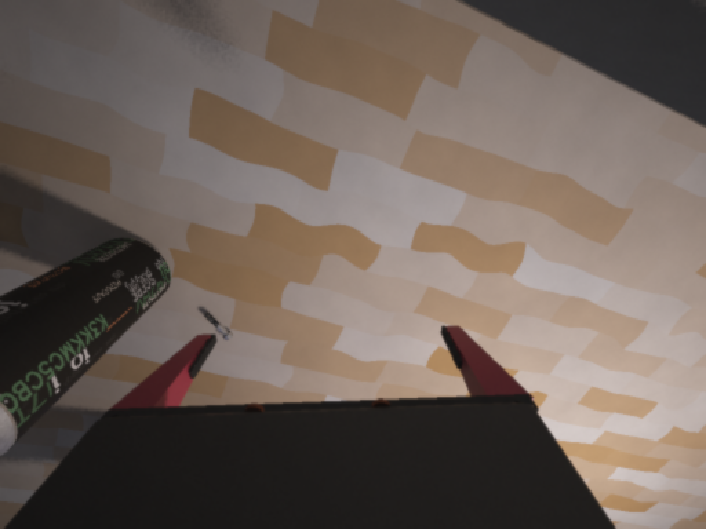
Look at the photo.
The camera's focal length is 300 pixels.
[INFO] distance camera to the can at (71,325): 144 mm.
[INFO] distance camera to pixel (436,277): 250 mm.
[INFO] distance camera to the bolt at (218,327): 249 mm.
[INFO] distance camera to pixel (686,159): 222 mm.
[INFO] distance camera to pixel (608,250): 250 mm.
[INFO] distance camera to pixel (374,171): 210 mm.
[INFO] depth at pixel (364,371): 288 mm.
